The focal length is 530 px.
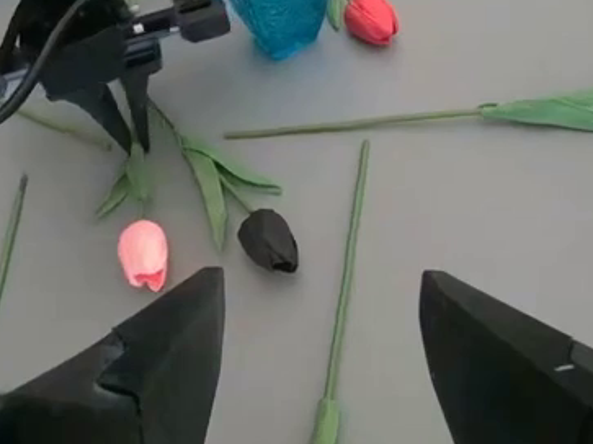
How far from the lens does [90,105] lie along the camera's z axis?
0.34 m

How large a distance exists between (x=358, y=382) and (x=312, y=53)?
10.02 inches

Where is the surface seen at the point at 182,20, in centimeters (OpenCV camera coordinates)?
(-7.2, -12.7, 32.3)

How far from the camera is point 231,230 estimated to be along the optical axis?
1.205ft

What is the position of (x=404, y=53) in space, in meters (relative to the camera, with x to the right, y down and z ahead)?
(0.083, -0.132, 0.409)

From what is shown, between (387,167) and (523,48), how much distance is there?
0.14m

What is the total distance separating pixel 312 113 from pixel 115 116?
0.473 ft

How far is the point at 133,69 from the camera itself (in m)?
0.33

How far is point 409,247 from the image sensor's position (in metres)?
0.34

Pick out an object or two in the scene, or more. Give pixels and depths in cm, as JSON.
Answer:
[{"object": "pink tulip", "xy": [141, 253], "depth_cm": 33.7}]

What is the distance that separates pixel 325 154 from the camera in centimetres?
38.1

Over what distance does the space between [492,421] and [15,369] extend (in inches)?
13.74

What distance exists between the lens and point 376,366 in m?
0.32

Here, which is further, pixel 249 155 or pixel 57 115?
pixel 57 115

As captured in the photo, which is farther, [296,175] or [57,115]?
[57,115]

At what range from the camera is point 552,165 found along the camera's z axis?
0.35 metres

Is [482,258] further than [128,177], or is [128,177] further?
[128,177]

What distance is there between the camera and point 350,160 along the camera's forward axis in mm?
377
